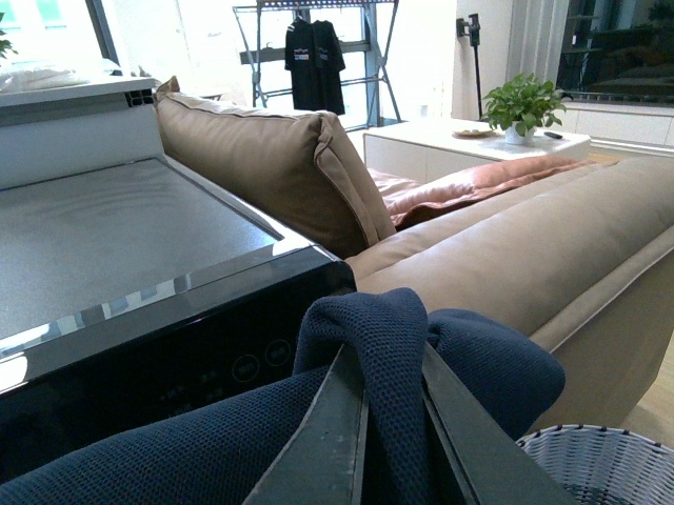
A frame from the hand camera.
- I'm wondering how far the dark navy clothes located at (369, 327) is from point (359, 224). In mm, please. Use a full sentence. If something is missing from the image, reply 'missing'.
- The distance of point (359, 224) from the dark navy clothes located at (369, 327) is about 610 mm.
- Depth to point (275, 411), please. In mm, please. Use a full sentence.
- The estimated depth of point (275, 411) from the camera is 90 mm.
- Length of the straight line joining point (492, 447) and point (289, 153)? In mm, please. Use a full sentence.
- As the crow flies, point (492, 447) to point (289, 153) is 621 mm.
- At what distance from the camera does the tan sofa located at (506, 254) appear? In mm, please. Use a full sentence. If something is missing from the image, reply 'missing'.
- The tan sofa located at (506, 254) sits 550 mm from the camera.
